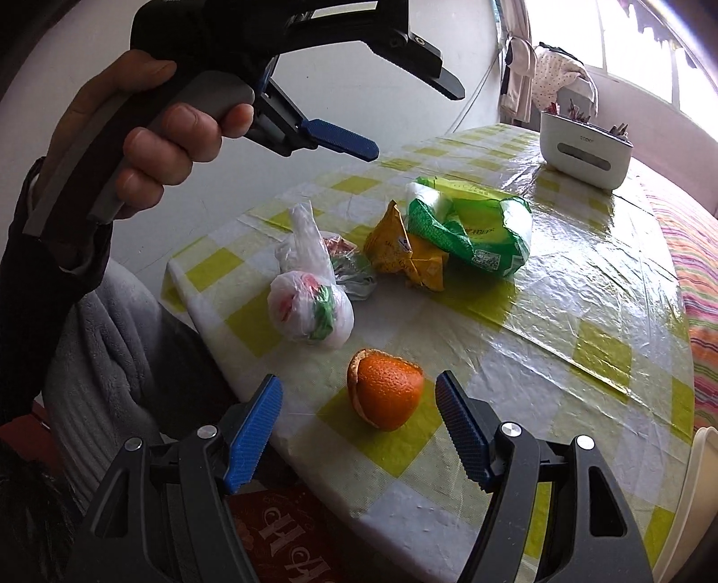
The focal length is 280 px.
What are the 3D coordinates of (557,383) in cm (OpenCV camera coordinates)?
(12.3, 4.8, 13.4)

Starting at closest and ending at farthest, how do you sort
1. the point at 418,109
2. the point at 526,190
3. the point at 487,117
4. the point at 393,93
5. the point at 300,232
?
the point at 300,232
the point at 526,190
the point at 393,93
the point at 418,109
the point at 487,117

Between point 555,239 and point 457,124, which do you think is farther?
point 457,124

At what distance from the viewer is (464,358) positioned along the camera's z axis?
15.9cm

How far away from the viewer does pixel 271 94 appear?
5.18 inches

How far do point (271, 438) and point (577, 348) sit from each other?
20.7cm

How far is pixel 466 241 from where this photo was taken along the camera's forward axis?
0.607ft

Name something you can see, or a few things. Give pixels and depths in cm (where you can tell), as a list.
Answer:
- knotted clear plastic bag (310, 301)
- yellow snack bag (404, 258): 18.2 cm
- green tissue wrapper (476, 233)
- orange peel (386, 395): 11.4 cm
- white utensil holder (584, 153)

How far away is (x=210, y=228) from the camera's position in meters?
0.519

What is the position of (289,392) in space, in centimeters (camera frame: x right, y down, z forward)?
(-4.1, 5.1, 15.5)

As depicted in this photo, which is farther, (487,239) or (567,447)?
(487,239)

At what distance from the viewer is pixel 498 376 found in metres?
0.146

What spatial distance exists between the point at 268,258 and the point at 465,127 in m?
1.242

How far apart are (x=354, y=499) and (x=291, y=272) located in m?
0.116

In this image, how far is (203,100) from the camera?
0.082 meters

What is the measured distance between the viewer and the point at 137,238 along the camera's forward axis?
404 mm

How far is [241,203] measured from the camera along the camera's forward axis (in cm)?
54.5

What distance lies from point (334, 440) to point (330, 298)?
0.074 meters
